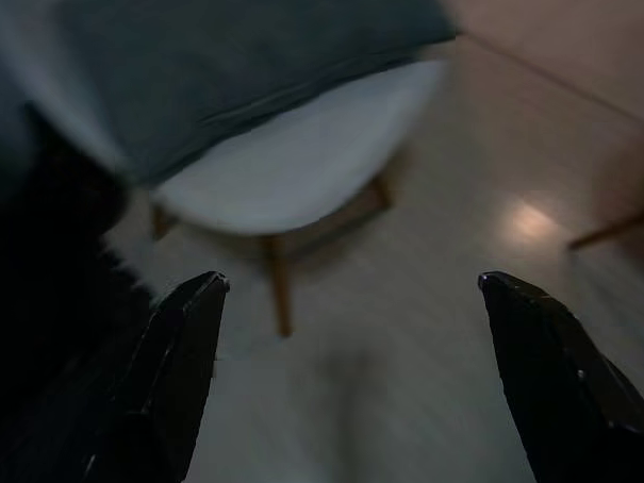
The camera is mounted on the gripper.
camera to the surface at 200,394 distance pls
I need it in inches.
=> Close to 3.5 in.
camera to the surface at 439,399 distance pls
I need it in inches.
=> Close to 31.1 in.
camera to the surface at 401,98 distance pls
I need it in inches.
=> Close to 18.4 in.
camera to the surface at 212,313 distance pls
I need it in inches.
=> Close to 4.0 in.
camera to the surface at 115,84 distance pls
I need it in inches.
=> Close to 16.7 in.
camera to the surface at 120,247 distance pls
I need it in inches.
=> Close to 35.9 in.
